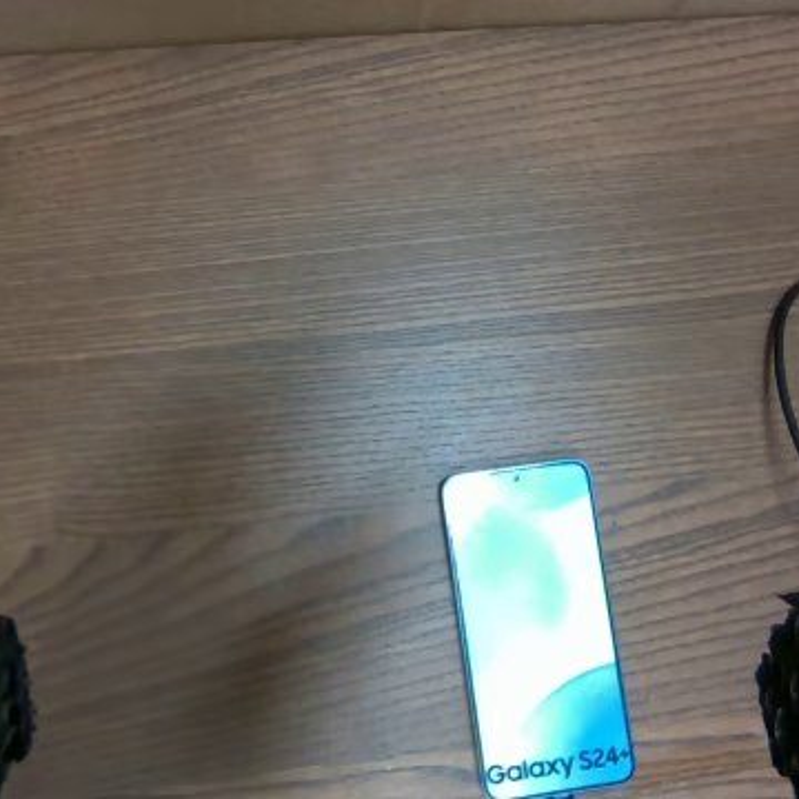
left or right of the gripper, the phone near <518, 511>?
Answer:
Right, no doubt.
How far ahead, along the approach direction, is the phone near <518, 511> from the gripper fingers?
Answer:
That'd be 226 mm.
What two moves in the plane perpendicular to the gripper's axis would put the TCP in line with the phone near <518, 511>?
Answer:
The gripper should go 71 mm to the right and 134 mm down.
